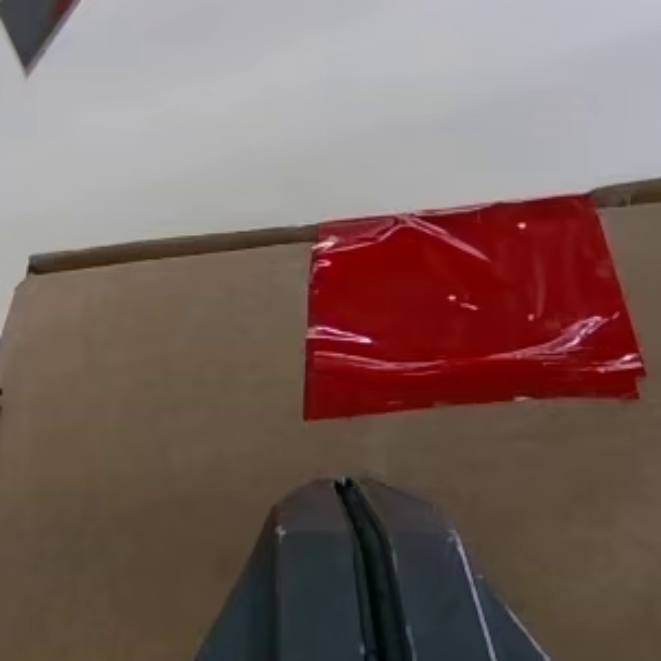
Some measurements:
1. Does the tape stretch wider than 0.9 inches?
Yes
